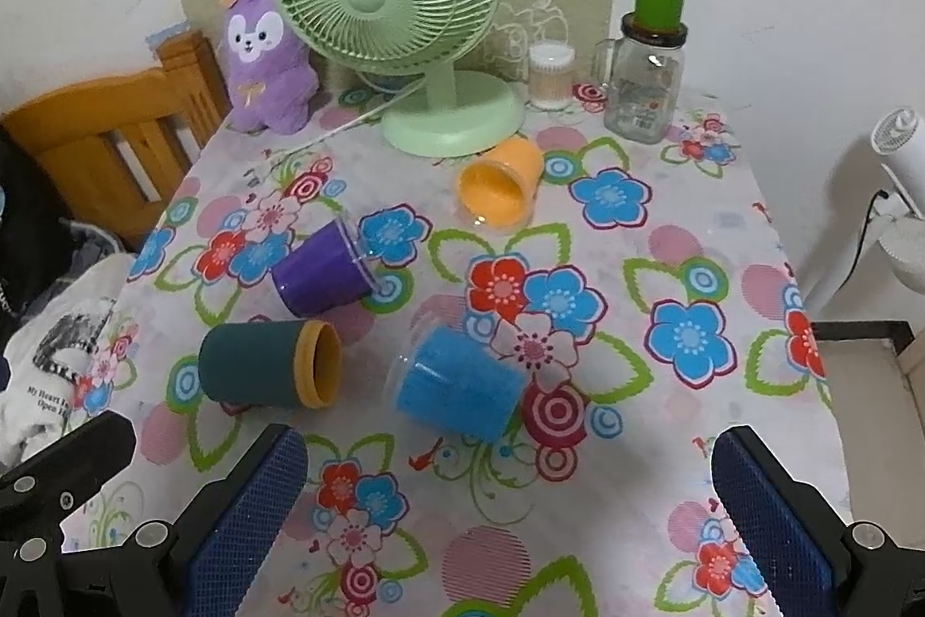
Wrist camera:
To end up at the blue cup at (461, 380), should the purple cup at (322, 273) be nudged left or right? right
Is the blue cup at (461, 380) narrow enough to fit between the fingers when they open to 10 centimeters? yes
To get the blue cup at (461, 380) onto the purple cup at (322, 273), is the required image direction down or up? up
